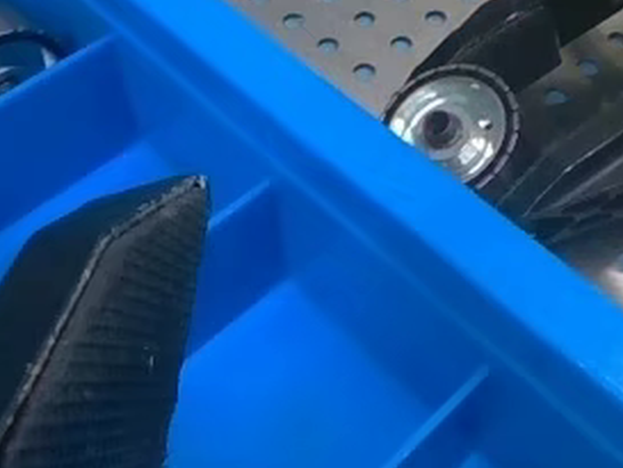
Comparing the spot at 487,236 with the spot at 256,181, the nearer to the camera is the spot at 487,236.
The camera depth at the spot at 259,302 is 20.1 cm.
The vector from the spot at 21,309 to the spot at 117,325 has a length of 0.9 cm.
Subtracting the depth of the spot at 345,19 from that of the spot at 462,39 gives -4.5 cm.
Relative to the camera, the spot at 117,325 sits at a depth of 8.1 cm.
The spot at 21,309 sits 7.4 cm from the camera.
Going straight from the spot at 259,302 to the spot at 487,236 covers 6.8 cm.
